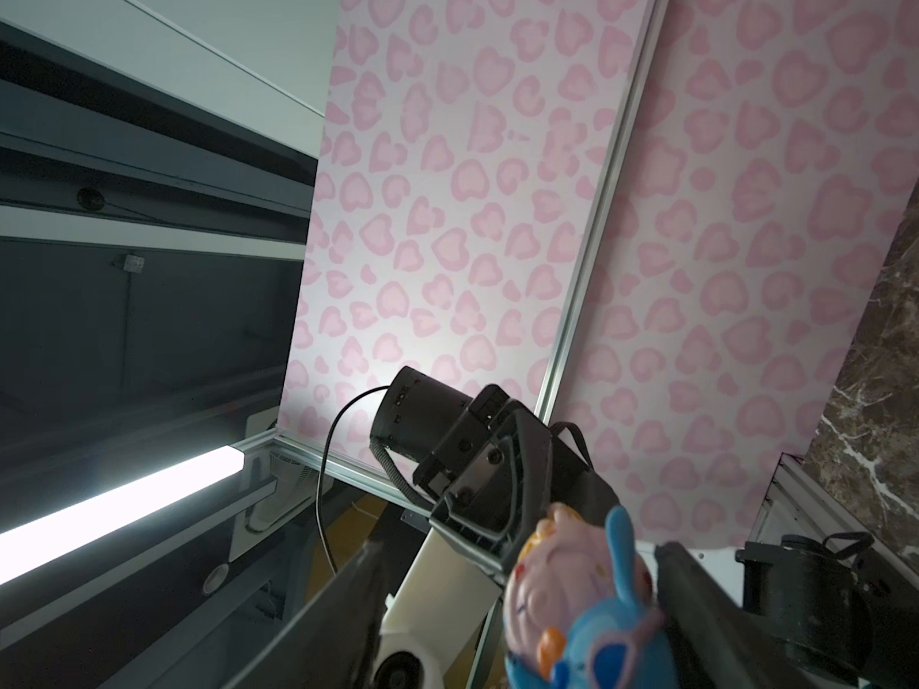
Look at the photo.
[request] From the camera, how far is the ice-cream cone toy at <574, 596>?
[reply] approx. 7.9 centimetres
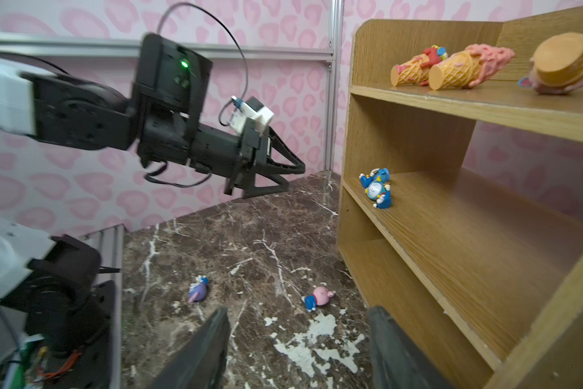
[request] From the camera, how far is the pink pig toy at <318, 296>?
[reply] approx. 37.6 centimetres
